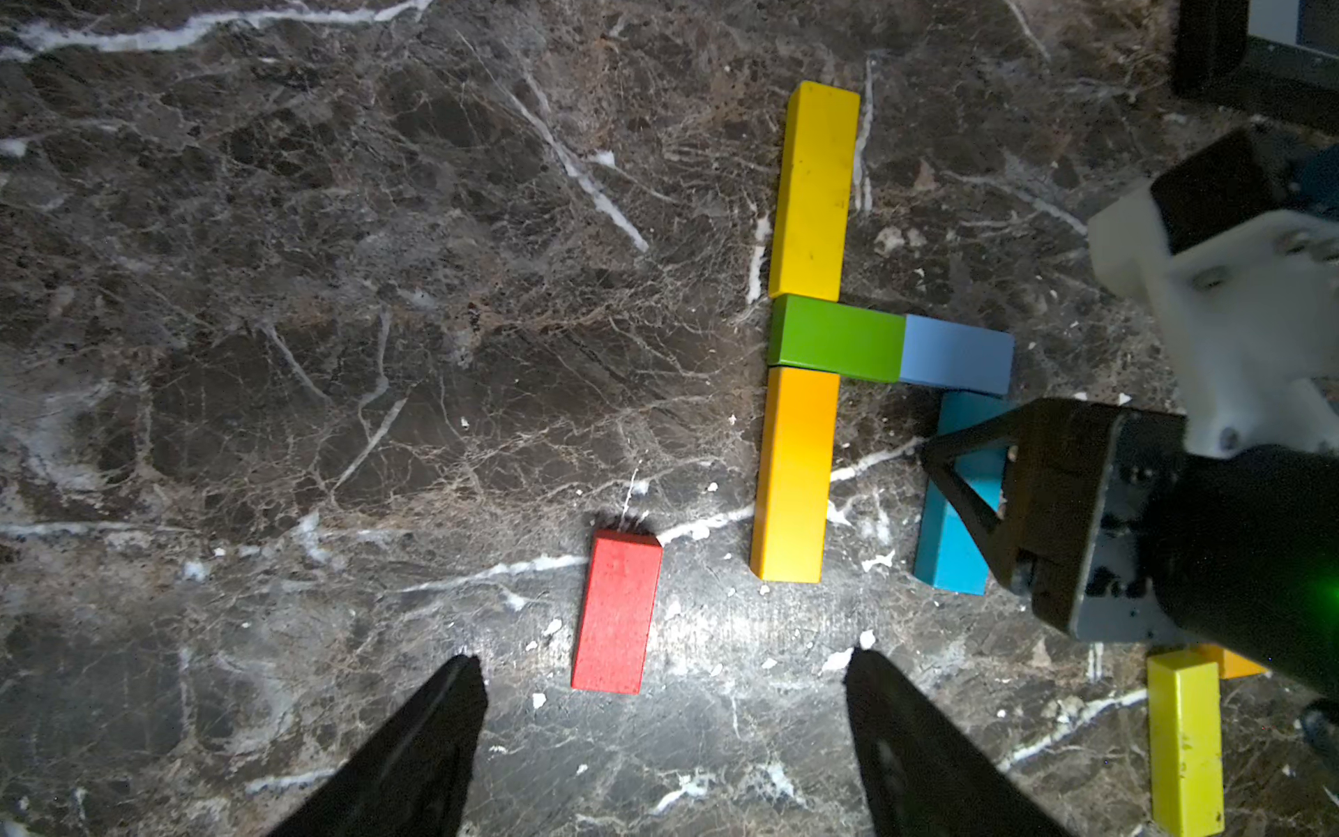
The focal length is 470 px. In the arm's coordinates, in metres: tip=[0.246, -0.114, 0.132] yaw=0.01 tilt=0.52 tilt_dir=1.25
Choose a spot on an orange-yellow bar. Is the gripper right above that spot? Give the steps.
Orange-yellow bar: pixel (793, 473)
Going straight down, the gripper lands at: (613, 538)
Gap right in the image ≈ 0.081 m
Gap up in the image ≈ 0.024 m
Image right, in the arm's axes = (cos(yaw), sin(yaw)) = (cos(0.01), sin(0.01)) = (1.000, 0.010)
Image up, in the arm's axes = (-sin(yaw), cos(yaw)) = (-0.010, 1.000)
Move = gap right × image right + gap up × image up = 0.081 × (1.000, 0.010) + 0.024 × (-0.010, 1.000) = (0.081, 0.025) m
New position = tip + move = (0.246, -0.114) + (0.081, 0.025) = (0.327, -0.089) m
Length of the move = √(0.081² + 0.025²) = 0.085 m
Lined up (within 0.02 m)? 0.085 ≥ 0.02, so no
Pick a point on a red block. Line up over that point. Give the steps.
Red block: pixel (617, 614)
Going straight down, the gripper lands at: (613, 538)
Gap right in the image ≈ 0.002 m
Gap up in the image ≈ -0.030 m
Image right, in the arm's axes = (cos(yaw), sin(yaw)) = (cos(0.01), sin(0.01)) = (1.000, 0.010)
Image up, in the arm's axes = (-sin(yaw), cos(yaw)) = (-0.010, 1.000)
Move = gap right × image right + gap up × image up = 0.002 × (1.000, 0.010) + (-0.030) × (-0.010, 1.000) = (0.002, -0.030) m
New position = tip + move = (0.246, -0.114) + (0.002, -0.030) = (0.248, -0.144) m
Length of the move = √(0.002² + (-0.030)²) = 0.030 m
Lined up before the move (within 0.02 m)? 0.030 ≥ 0.02, so no
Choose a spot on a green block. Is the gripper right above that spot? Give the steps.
Green block: pixel (832, 337)
Going straight down, the gripper lands at: (613, 538)
Gap right in the image ≈ 0.100 m
Gap up in the image ≈ 0.082 m
Image right, in the arm's axes = (cos(yaw), sin(yaw)) = (cos(0.01), sin(0.01)) = (1.000, 0.010)
Image up, in the arm's axes = (-sin(yaw), cos(yaw)) = (-0.010, 1.000)
Move = gap right × image right + gap up × image up = 0.100 × (1.000, 0.010) + 0.082 × (-0.010, 1.000) = (0.099, 0.083) m
New position = tip + move = (0.246, -0.114) + (0.099, 0.083) = (0.345, -0.031) m
Length of the move = √(0.099² + 0.083²) = 0.129 m
Lined up (within 0.02 m)? 0.129 ≥ 0.02, so no
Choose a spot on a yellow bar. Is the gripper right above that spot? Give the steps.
Yellow bar: pixel (816, 187)
Going straight down, the gripper lands at: (613, 538)
Gap right in the image ≈ 0.092 m
Gap up in the image ≈ 0.145 m
Image right, in the arm's axes = (cos(yaw), sin(yaw)) = (cos(0.01), sin(0.01)) = (1.000, 0.010)
Image up, in the arm's axes = (-sin(yaw), cos(yaw)) = (-0.010, 1.000)
Move = gap right × image right + gap up × image up = 0.092 × (1.000, 0.010) + 0.145 × (-0.010, 1.000) = (0.091, 0.146) m
New position = tip + move = (0.246, -0.114) + (0.091, 0.146) = (0.337, 0.032) m
Length of the move = √(0.091² + 0.146²) = 0.172 m
Lined up (within 0.02 m)? 0.172 ≥ 0.02, so no
